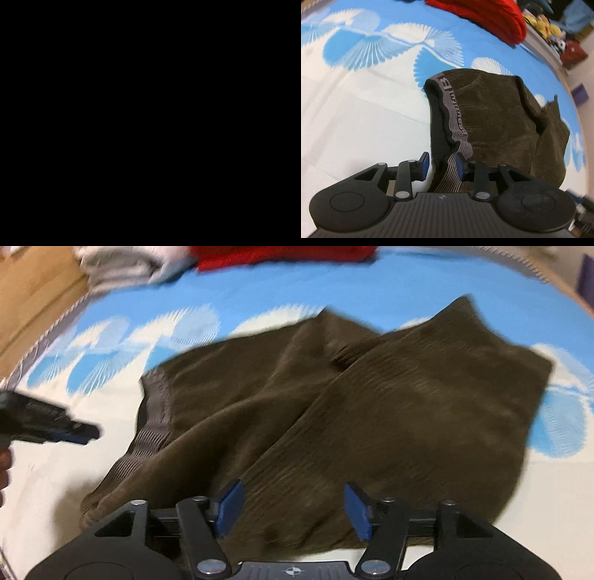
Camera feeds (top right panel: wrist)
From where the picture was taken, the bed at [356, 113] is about one hundred ninety-four millimetres away.
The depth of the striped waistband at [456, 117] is two hundred forty-four millimetres.
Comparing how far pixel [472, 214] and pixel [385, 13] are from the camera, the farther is pixel [385, 13].
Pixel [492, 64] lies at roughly four hundred twenty-one millimetres from the camera.
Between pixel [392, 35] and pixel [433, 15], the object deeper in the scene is pixel [433, 15].
